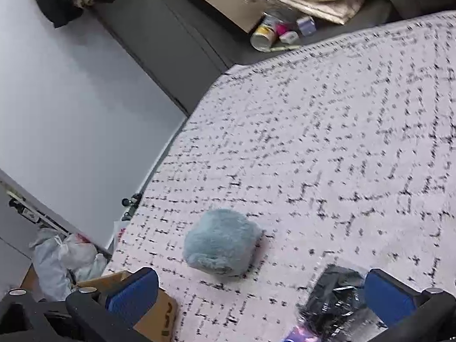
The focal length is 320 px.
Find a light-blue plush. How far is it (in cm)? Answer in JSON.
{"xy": [220, 243], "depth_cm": 35.2}
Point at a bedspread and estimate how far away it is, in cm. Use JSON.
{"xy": [389, 148], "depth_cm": 35.8}
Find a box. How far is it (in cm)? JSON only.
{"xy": [155, 324], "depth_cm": 37.9}
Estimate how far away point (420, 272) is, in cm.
25.7
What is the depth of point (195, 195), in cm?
56.5
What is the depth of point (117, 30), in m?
1.46
